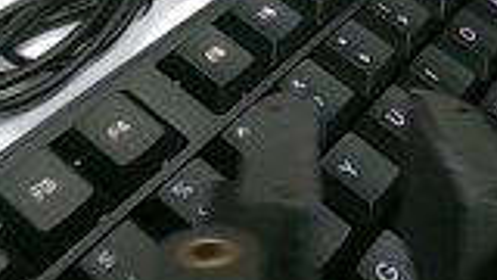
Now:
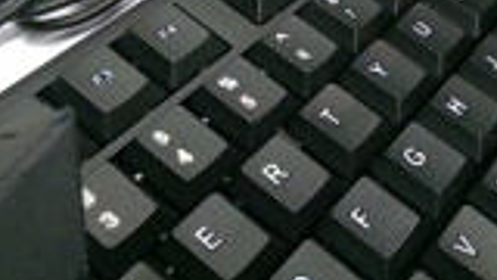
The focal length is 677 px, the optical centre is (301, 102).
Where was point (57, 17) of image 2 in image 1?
[0, 98]
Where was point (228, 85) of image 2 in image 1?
[183, 192]
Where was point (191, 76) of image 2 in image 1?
[143, 180]
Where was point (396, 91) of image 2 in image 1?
[367, 194]
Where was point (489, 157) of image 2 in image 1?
hidden
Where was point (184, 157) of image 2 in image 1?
out of view
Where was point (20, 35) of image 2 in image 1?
out of view
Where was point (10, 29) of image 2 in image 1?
out of view
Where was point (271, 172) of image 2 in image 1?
out of view
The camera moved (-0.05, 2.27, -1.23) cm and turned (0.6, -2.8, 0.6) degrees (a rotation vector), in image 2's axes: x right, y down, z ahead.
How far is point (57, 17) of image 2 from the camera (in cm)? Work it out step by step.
In image 1: (0, 98)
Lens distortion: small
Corrected for the turn = (0, 98) rotated by (-0.6, 2.8, -0.6) degrees = (39, 108)
Shift in y = 108 - 17 = 91 px
Pixels from centre = 108 - 102 = 6 px
Depth = (focal length * move down - pixels from centre * move ahead) / shift = (677 * 2.27 - 6 * (-1.23)) / 91 = (1536.79 - (-7.38)) / 91 = 1544.17 / 91 = 17.0 cm
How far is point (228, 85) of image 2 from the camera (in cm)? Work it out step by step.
In image 1: (183, 192)
Lens distortion: small
Corrected for the turn = (183, 192) rotated by (-0.6, 2.8, -0.6) degrees = (218, 200)
Shift in y = 200 - 85 = 115 px
Pixels from centre = 200 - 102 = 98 px
Depth = (focal length * move down - pixels from centre * move ahead) / shift = (677 * 2.27 - 98 * (-1.23)) / 115 = (1536.79 - (-120.54)) / 115 = 1657.33 / 115 = 14.4 cm
